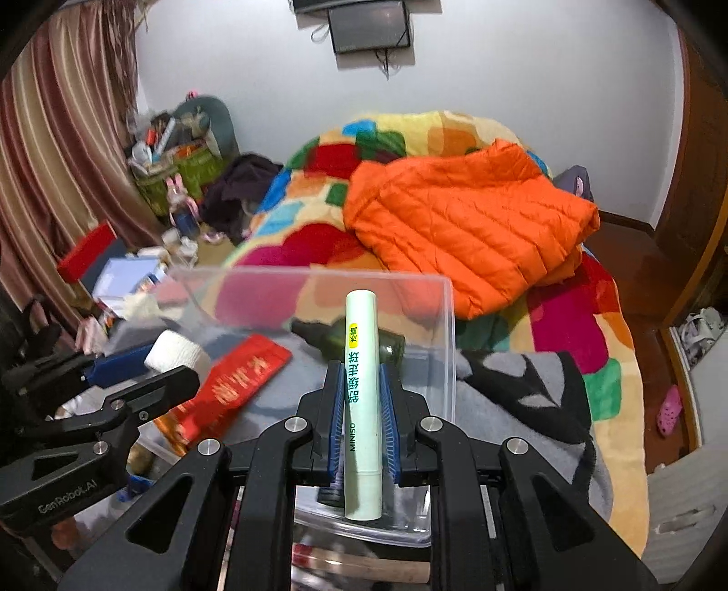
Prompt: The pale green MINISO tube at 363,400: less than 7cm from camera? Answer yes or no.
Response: No

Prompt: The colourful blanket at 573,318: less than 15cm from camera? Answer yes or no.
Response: No

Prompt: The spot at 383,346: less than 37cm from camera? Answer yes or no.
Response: Yes

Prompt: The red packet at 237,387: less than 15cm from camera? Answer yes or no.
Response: No

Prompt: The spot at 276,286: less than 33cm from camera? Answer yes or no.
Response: Yes

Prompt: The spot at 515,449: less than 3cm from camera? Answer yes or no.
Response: No

